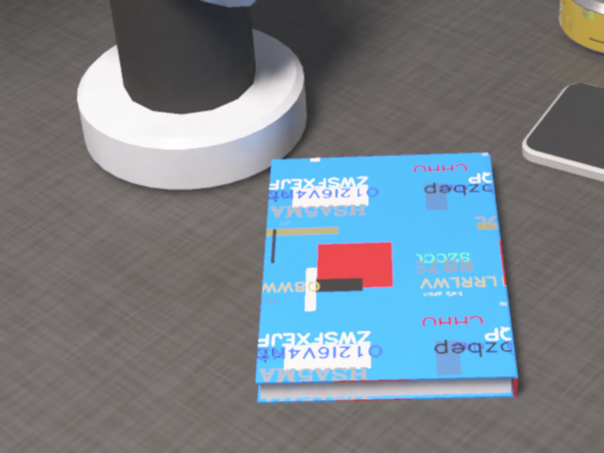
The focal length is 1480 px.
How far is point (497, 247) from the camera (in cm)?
73.7
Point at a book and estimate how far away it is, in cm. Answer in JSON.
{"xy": [384, 281], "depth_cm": 72.2}
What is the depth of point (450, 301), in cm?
70.7
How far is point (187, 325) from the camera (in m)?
0.72
